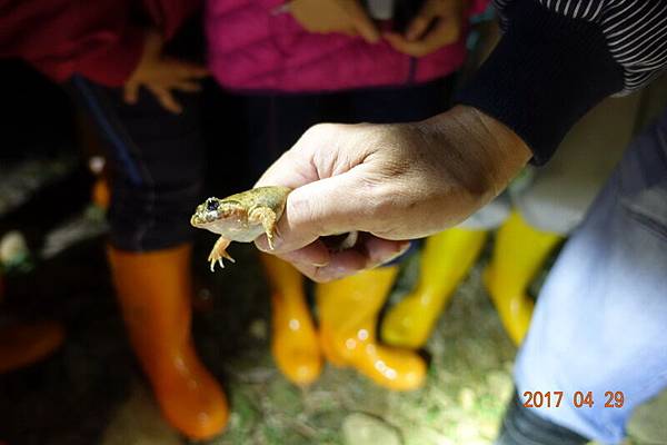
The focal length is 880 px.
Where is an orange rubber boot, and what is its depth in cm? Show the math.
Pixel: (168, 337)
Edge pixels: (139, 253), (203, 437)
Span in pixels = √((203 - 139)² + (437 - 253)²) = 195 px
Real span ≈ 30.0 cm
Distance from the camera = focal length × real span / span in pixels = 880 × 30.0 / 195 = 135.4 cm
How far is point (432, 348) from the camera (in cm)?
150.3
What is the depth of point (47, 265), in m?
1.606
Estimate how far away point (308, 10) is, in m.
1.042
